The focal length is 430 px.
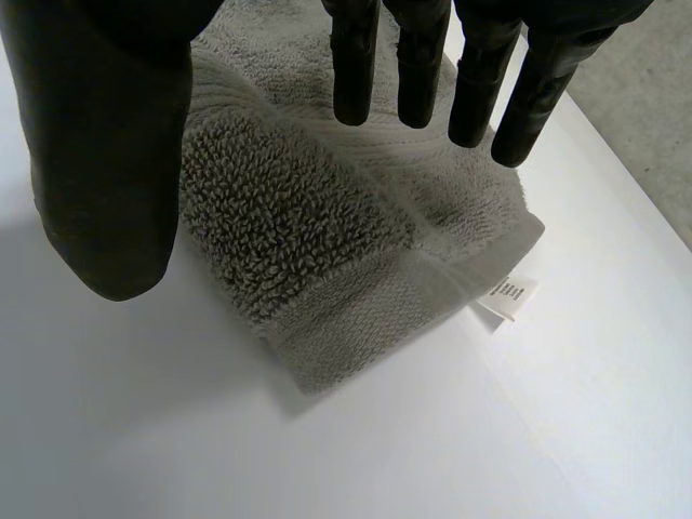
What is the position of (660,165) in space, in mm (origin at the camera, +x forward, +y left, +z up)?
(563, -424, 120)

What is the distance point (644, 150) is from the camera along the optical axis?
1.861ft

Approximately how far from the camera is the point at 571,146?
46.9cm

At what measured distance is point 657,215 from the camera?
555 millimetres

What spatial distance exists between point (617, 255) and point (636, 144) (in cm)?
28.7

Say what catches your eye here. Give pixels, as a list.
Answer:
- small white label (508, 297)

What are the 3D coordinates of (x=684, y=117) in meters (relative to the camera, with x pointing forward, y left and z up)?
(0.532, -0.432, 0.175)

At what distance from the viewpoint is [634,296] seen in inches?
13.88

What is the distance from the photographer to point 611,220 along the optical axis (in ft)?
1.374

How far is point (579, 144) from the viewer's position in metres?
0.493

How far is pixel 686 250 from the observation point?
0.548 meters

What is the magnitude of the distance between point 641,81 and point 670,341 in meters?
0.372

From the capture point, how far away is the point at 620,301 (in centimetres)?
33.0
